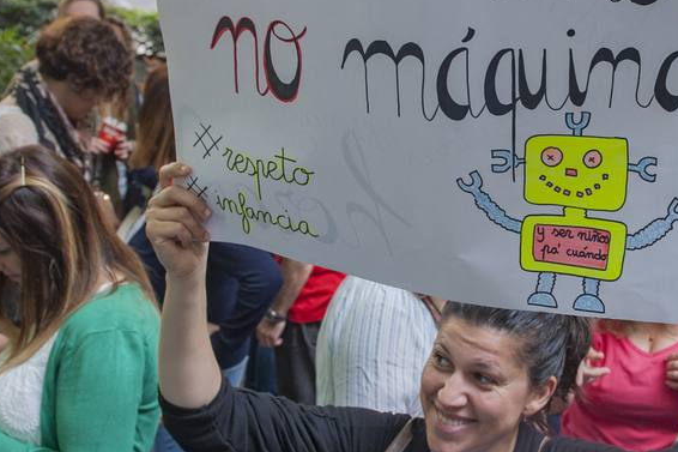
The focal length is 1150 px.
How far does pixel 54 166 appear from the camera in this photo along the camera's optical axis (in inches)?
111

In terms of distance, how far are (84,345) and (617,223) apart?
4.44ft

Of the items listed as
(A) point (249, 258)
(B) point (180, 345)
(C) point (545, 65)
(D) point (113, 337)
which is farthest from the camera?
(A) point (249, 258)

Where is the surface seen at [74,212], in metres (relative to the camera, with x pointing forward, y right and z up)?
(2.80, -0.60, 0.03)

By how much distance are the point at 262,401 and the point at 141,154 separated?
2.69 metres

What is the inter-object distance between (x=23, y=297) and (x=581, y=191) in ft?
5.08

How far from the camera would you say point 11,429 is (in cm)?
271

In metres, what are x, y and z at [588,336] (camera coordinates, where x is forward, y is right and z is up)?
(2.26, 0.50, -0.22)

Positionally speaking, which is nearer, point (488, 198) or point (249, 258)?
point (488, 198)

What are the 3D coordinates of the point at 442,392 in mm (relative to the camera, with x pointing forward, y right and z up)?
(1956, 177, -281)

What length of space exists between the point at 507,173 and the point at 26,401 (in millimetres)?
1423

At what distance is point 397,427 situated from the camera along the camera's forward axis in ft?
7.09

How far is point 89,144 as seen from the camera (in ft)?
17.1

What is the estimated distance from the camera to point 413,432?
2124 millimetres

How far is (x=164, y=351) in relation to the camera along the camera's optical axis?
204cm

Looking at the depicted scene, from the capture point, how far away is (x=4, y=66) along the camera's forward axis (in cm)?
788

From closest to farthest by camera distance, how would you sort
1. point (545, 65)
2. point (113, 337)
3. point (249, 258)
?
point (545, 65), point (113, 337), point (249, 258)

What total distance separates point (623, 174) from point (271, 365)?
3.89 meters

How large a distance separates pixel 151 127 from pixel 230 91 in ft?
9.21

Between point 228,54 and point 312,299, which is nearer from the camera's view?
point 228,54

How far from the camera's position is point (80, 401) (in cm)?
259

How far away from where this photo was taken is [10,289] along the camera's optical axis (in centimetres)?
304
